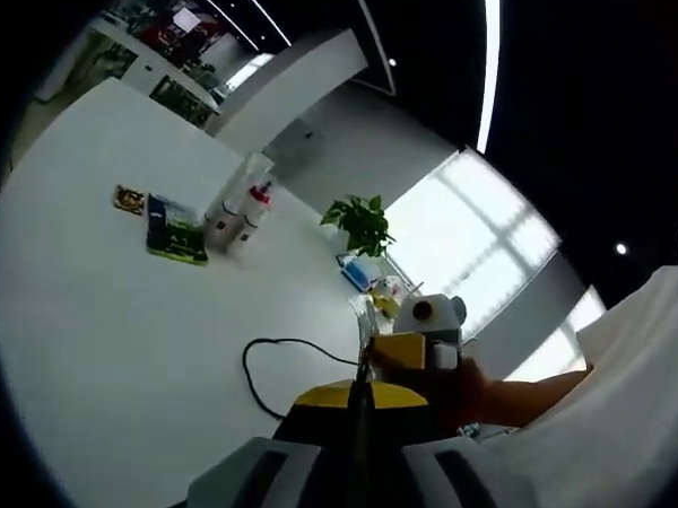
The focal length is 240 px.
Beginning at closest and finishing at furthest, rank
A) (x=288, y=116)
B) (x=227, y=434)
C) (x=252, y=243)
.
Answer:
(x=227, y=434) < (x=252, y=243) < (x=288, y=116)

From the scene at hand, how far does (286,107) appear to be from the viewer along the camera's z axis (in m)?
2.44

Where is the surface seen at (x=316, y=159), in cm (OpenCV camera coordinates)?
(-31.6, -129.2, 308.8)

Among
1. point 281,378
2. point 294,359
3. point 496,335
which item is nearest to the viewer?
point 281,378

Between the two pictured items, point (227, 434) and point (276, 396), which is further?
point (276, 396)

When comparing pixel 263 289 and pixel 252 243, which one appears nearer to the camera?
pixel 263 289

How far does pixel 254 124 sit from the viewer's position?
2.39m

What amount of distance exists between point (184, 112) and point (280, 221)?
354.7 centimetres

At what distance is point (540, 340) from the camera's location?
1.82 m

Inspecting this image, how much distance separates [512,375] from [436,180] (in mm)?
2465

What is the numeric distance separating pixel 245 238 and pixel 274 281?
0.12 meters

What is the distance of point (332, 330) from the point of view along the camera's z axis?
551 millimetres

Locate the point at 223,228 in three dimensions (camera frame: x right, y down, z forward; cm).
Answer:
(-20.2, -4.6, 38.0)

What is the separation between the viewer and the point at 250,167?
372mm

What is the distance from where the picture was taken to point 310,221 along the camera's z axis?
1.32 m

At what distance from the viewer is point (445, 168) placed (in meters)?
2.58

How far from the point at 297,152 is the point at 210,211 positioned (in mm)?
3169

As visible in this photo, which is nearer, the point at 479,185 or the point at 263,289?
the point at 263,289

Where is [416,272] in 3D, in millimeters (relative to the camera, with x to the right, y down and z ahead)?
(843, 199, 2508)

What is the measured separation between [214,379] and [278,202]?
3.044ft

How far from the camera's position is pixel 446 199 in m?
2.52

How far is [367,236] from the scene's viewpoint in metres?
1.22

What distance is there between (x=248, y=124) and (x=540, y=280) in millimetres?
3778
